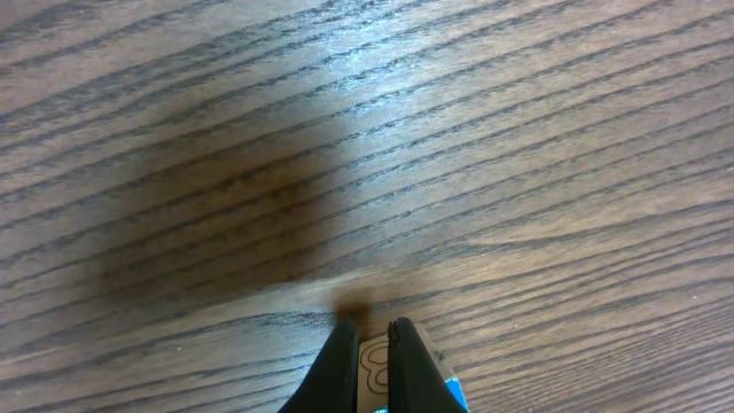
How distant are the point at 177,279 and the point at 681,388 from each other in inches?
7.74

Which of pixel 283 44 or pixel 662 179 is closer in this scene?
pixel 283 44

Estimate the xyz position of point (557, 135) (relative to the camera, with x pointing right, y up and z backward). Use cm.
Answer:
(6.2, 2.3, -12.1)

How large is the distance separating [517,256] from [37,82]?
0.475 ft

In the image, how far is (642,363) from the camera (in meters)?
0.145

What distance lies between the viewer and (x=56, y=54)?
9.1 centimetres

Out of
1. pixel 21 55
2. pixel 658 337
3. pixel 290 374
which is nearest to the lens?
pixel 21 55

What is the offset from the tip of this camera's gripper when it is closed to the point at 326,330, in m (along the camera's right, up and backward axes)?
(-0.012, -0.005, -0.023)

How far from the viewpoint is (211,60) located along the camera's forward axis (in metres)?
0.098

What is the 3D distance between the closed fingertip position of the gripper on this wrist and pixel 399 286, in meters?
0.028

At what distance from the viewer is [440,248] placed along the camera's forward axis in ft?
0.393

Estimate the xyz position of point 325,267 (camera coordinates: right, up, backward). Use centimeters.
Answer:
(-1.3, -1.8, -11.4)

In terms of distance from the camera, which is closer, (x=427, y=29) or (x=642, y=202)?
(x=427, y=29)

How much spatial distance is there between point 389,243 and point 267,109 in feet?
0.174

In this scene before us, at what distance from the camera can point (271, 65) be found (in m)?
0.101

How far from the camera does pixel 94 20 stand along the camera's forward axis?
9.1cm

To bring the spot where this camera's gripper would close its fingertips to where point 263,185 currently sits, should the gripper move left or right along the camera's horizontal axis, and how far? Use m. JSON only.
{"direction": "left", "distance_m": 0.029}

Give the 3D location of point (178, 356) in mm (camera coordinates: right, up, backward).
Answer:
(-57, -44, -110)

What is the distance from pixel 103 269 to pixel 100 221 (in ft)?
0.044

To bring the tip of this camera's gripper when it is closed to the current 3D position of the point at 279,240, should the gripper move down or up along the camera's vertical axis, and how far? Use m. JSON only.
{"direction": "up", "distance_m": 0.024}

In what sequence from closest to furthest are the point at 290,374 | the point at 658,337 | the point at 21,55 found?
1. the point at 21,55
2. the point at 290,374
3. the point at 658,337

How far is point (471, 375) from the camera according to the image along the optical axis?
0.430 feet

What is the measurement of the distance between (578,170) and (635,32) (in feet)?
0.154

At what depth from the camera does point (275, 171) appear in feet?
0.348

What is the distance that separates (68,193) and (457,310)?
4.67 inches

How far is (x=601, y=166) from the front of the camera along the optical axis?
0.412 feet

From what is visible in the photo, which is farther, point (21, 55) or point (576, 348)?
point (576, 348)
